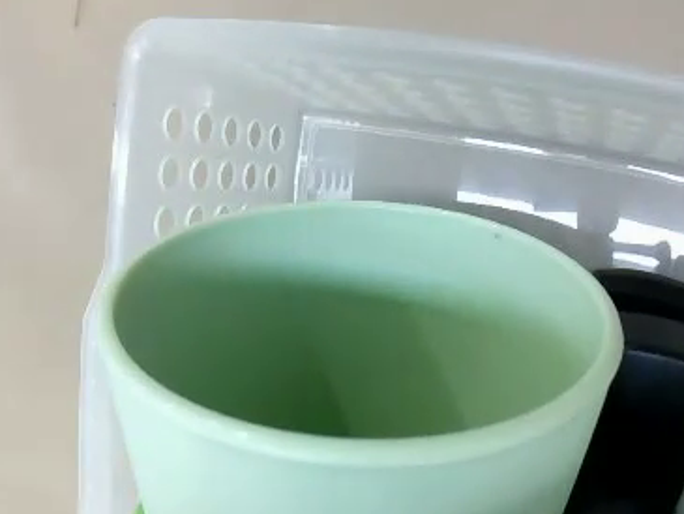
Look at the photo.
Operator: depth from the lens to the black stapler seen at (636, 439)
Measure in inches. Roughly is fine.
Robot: The range from the camera to the black stapler seen at (636, 439) is 5 inches.
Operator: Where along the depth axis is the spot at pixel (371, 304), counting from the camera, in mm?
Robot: From the lens, the spot at pixel (371, 304) is about 147 millimeters away.
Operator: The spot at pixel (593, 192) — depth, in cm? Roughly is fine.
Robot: The camera sees the spot at pixel (593, 192) at a depth of 18 centimeters.
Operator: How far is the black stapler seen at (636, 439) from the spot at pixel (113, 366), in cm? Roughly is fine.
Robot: The vector from the black stapler seen at (636, 439) to the spot at pixel (113, 366) has a length of 10 centimeters.
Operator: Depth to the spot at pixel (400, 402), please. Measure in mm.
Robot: Along the camera's viewing axis, the spot at pixel (400, 402) is 154 millimeters out.
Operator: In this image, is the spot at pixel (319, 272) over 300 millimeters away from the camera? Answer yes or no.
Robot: No
